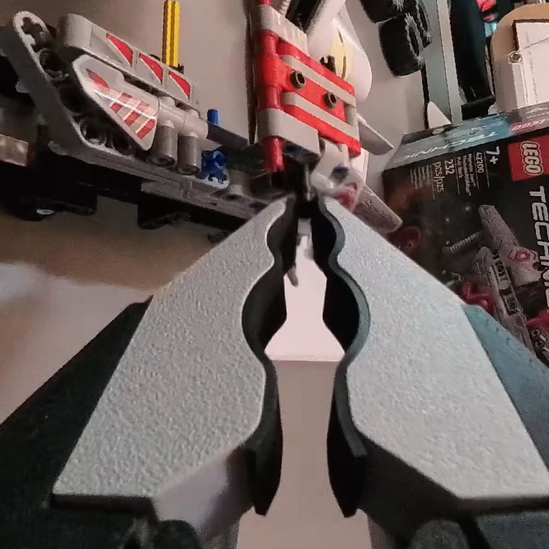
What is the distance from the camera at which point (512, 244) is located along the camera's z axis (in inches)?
14.40

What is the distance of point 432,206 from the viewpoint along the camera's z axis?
405mm

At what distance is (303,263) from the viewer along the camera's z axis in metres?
0.307

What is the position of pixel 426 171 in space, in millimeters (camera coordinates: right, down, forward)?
(126, -87, 412)

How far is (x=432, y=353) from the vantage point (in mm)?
83

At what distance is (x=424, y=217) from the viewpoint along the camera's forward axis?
0.408 m

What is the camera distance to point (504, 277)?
1.204 feet

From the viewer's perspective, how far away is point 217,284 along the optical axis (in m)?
0.100

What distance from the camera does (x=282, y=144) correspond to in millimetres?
144

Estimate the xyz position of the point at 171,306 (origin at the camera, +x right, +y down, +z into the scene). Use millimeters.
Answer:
(-18, 5, 96)

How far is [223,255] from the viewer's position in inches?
4.28
